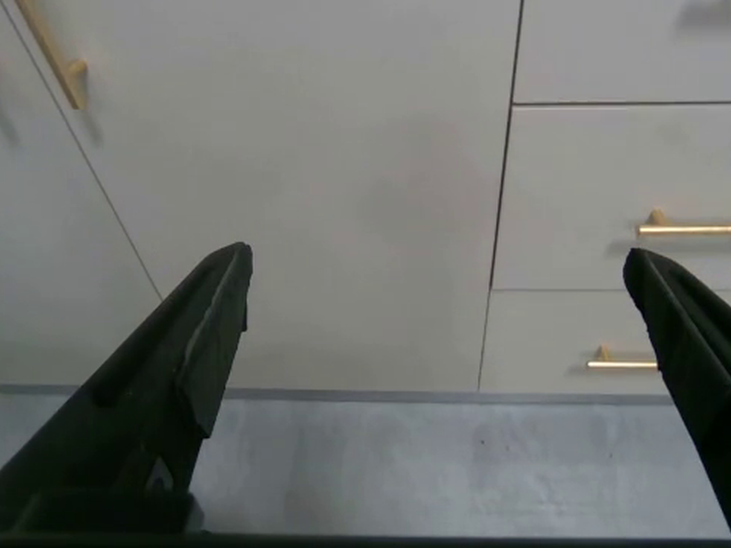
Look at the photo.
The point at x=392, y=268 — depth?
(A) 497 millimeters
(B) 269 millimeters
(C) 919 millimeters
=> (A) 497 millimeters
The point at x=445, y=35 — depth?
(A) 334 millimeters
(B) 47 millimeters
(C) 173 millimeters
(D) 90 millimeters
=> (A) 334 millimeters
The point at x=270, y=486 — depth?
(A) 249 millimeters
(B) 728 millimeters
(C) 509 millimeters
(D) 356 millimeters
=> (B) 728 millimeters
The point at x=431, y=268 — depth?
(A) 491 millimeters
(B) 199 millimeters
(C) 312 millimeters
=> (A) 491 millimeters
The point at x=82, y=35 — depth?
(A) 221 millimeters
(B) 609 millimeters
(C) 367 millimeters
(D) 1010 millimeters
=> (C) 367 millimeters
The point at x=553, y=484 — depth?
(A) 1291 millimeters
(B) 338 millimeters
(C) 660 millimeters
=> (C) 660 millimeters
